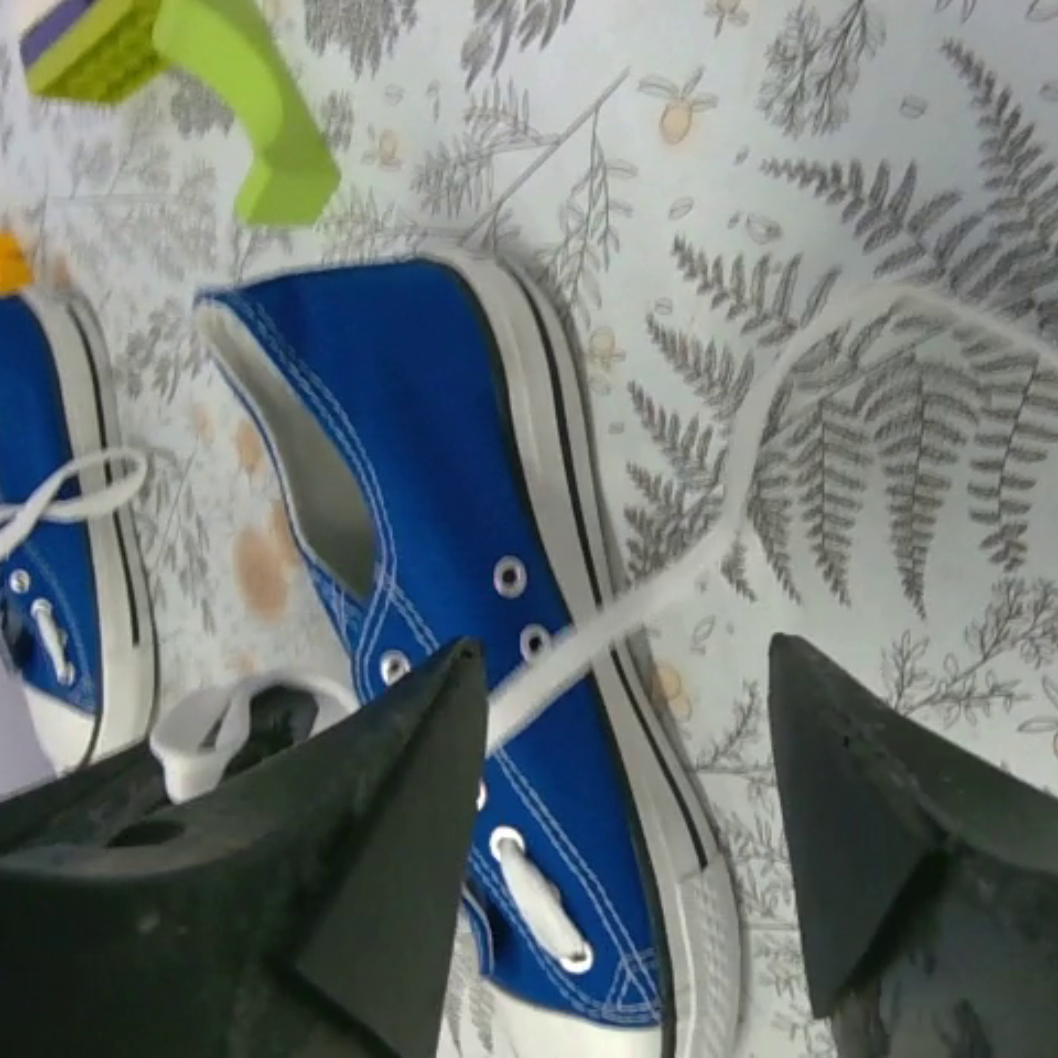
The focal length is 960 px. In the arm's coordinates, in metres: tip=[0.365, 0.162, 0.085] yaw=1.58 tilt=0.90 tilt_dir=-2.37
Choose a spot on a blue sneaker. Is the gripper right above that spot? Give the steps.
Blue sneaker: at (397, 364)
Going straight down, the gripper lands at: (873, 546)
Gap right in the image ≈ -0.095 m
Gap up in the image ≈ 0.038 m
Image right, in the arm's axes = (cos(yaw), sin(yaw)) = (cos(1.58), sin(1.58)) = (-0.009, 1.000)
Image up, in the arm's axes = (-sin(yaw), cos(yaw)) = (-1.000, -0.009)
Move = gap right × image right + gap up × image up = -0.095 × (-0.009, 1.000) + 0.038 × (-1.000, -0.009) = (-0.037, -0.095) m
New position = tip + move = (0.365, 0.162) + (-0.037, -0.095) = (0.328, 0.067) m
Length of the move = √((-0.037)² + (-0.095)²) = 0.102 m
Lined up (within 0.02 m)? 0.102 ≥ 0.02, so no
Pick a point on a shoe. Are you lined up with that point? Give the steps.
Shoe: at (1, 353)
Going straight down, the gripper lands at: (873, 546)
Gap right in the image ≈ -0.398 m
Gap up in the image ≈ 0.026 m
Image right, in the arm's axes = (cos(yaw), sin(yaw)) = (cos(1.58), sin(1.58)) = (-0.009, 1.000)
Image up, in the arm's axes = (-sin(yaw), cos(yaw)) = (-1.000, -0.009)
Move = gap right × image right + gap up × image up = -0.398 × (-0.009, 1.000) + 0.026 × (-1.000, -0.009) = (-0.022, -0.398) m
New position = tip + move = (0.365, 0.162) + (-0.022, -0.398) = (0.343, -0.236) m
Length of the move = √((-0.022)² + (-0.398)²) = 0.399 m
Lined up (within 0.02 m)? 0.399 ≥ 0.02, so no
